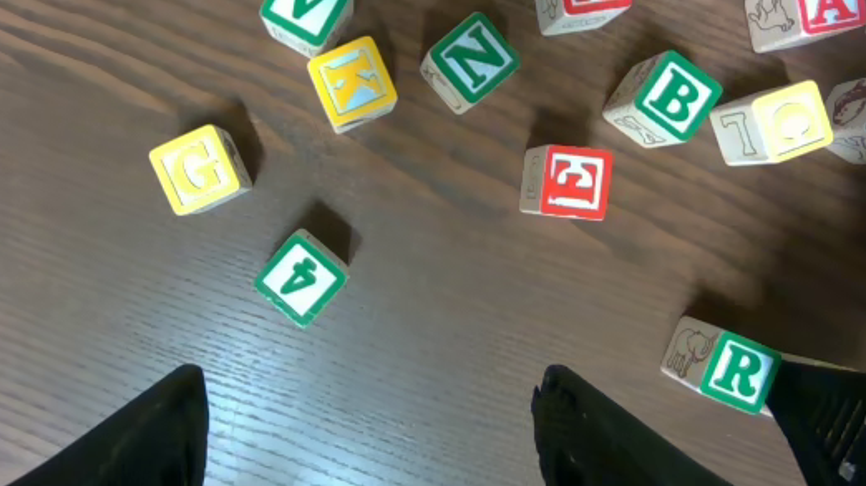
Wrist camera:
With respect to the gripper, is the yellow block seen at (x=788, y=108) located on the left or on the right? right
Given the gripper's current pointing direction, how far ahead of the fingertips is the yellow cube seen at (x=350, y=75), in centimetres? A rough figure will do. 16
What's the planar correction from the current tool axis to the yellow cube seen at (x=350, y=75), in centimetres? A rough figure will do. left by 1 / up by 2
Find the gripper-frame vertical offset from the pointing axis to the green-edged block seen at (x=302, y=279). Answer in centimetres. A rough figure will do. down by 6
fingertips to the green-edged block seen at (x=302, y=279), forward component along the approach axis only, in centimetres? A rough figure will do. 12
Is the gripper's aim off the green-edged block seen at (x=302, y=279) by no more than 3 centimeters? no
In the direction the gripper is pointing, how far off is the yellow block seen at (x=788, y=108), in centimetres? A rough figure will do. 16
